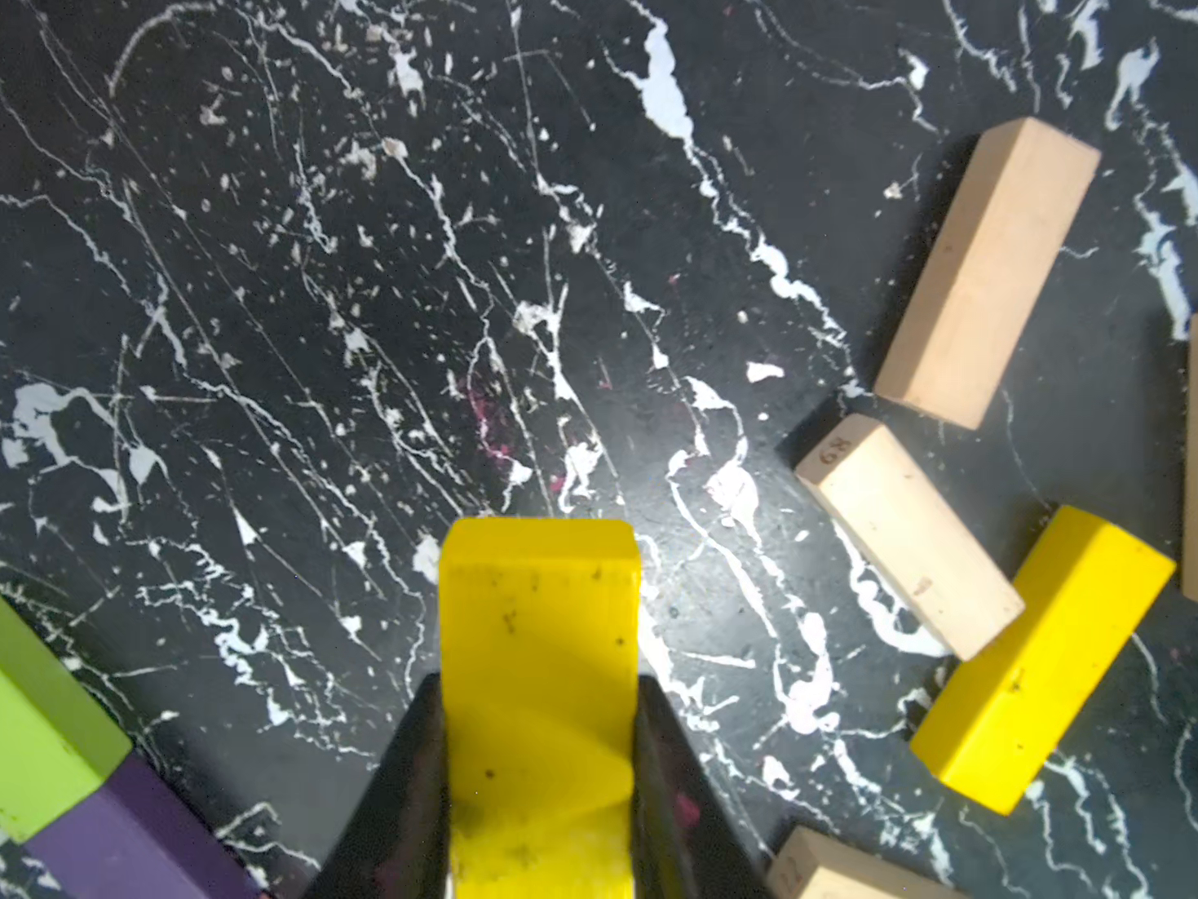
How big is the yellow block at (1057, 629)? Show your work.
Actual span ~ 8.9 cm
Opposite edges: (954, 789), (1122, 529)
Span in the image = sqrt((1122 - 954)**2 + (789 - 529)**2) = 310 px
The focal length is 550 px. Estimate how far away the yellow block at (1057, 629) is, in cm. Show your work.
Distance from the camera = focal length * actual span / span in the image = 550 * 8.9 / 310 = 15.8 cm
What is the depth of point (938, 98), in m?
0.15
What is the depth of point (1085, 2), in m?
0.15
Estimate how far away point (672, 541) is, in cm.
16.9
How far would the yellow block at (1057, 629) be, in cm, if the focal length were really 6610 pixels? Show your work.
Distance from the camera = focal length * actual span / span in the image = 6610 * 8.9 / 310 = 189.8 cm
